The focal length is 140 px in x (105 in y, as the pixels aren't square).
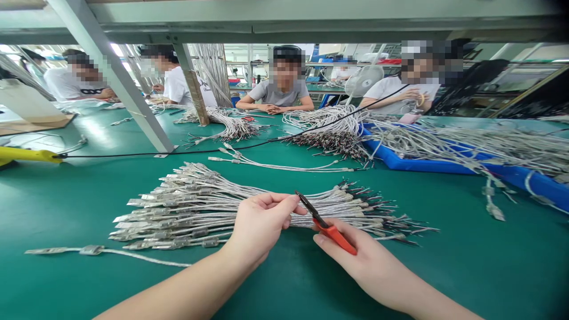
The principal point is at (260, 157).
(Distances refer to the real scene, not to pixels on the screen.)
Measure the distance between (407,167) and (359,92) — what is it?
2.095 metres

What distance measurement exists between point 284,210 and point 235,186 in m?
0.196

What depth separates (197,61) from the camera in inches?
61.70

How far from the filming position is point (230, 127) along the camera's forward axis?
0.685 m

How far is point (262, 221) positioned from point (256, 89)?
3.742 ft

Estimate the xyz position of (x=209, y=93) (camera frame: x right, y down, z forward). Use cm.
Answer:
(-46.8, -79.1, 128.3)

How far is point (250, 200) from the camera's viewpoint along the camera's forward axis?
0.209 meters

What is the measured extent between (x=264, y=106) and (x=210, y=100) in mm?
668

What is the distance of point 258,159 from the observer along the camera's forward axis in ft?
1.816

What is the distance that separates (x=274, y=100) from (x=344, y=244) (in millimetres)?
1170

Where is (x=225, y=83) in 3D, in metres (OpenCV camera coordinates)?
(-0.424, -1.207, 1.691)

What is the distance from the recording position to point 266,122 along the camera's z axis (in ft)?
2.715

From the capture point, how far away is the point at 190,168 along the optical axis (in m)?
0.403

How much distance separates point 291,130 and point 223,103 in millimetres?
1668

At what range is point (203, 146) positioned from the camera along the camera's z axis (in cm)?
56.2

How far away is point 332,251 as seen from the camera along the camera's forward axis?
0.182 meters

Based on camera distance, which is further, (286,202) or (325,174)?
(325,174)

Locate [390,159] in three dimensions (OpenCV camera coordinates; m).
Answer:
(0.440, 0.008, 0.465)

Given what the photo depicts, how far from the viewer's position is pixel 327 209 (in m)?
0.291
